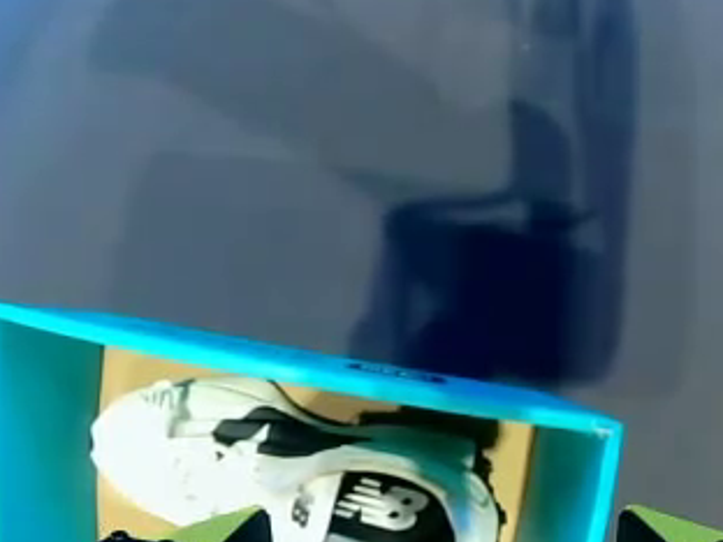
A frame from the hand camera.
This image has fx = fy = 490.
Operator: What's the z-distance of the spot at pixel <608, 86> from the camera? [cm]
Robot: ~36.4cm
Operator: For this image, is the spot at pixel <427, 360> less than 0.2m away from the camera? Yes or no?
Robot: no
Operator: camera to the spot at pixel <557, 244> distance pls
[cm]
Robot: ~34.8cm
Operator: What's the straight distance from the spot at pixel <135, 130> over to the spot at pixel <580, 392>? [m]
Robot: ~0.444m
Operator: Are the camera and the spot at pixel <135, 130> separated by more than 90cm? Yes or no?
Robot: no
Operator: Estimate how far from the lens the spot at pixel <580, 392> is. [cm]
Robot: ~32.7cm
